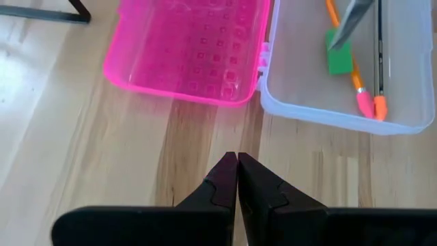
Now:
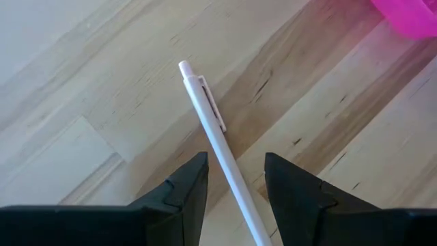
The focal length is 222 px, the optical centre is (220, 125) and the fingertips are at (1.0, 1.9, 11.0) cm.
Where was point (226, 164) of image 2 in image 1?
out of view
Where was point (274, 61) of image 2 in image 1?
[170, 179]
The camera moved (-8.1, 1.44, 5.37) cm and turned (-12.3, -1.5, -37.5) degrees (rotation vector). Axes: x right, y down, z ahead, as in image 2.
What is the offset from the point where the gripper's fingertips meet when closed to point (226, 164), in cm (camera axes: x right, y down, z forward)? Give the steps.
Match in image 1: out of view, so can't triangulate
Depth ≈ 13.7 cm
Right of the camera = (x − centre x) × depth ÷ focal length = (226 − 220) × 13.7 ÷ 222 = 0.4 cm
Down from the camera = (y − centre y) × depth ÷ focal length = (164 − 125) × 13.7 ÷ 222 = 2.4 cm
From the fingertips = (right, down, depth) − fingertips = (0.4, 2.4, 13.7) − (1.0, 1.9, 11.0) = (-0.6, 0.5, 2.7) cm
Would the fingertips close on that exact spot? no
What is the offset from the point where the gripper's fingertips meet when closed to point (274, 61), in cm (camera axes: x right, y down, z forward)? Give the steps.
Match in image 1: (170, 179)
Lens distortion: small
Without the rotation = (170, 179) rotated by (12.3, 1.5, 37.5) degrees = (169, 95)
Shift in x = 169 − 274 = -105 px
Pixels from centre = 169 − 220 = -51 px
Depth = (focal length × move right − pixels from centre × move ahead) ÷ shift = (222 × (-8.1) − (-51) × 5.37) ÷ (-105) = (-1798.2 − (-273.87)) ÷ (-105) = -1524.33 ÷ (-105) = 14.5 cm
Right of the camera = (x − centre x) × depth ÷ focal length = (274 − 220) × 14.5 ÷ 222 = 3.5 cm
Down from the camera = (y − centre y) × depth ÷ focal length = (61 − 125) × 14.5 ÷ 222 = -4.2 cm
From the fingertips = (right, down, depth) − fingertips = (3.5, -4.2, 14.5) − (1.0, 1.9, 11.0) = (2.5, -6.1, 3.5) cm
Would the fingertips close on that exact spot? no
